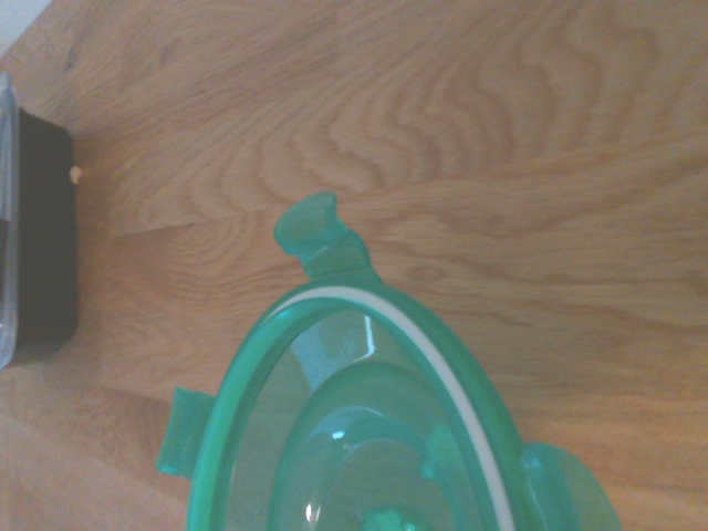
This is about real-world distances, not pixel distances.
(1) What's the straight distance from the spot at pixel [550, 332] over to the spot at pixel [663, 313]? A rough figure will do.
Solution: approximately 0.03 m
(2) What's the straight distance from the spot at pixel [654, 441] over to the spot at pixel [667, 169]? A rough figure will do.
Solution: approximately 0.06 m
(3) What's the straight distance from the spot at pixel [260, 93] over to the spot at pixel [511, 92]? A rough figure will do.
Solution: approximately 0.14 m
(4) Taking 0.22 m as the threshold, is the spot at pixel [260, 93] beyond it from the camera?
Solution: yes
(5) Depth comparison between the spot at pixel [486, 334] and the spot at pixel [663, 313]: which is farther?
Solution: the spot at pixel [486, 334]
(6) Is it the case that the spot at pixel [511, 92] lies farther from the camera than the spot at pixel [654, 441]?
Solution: yes
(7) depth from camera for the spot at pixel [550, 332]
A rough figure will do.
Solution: approximately 0.18 m
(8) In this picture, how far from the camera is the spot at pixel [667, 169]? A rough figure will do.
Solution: approximately 0.16 m
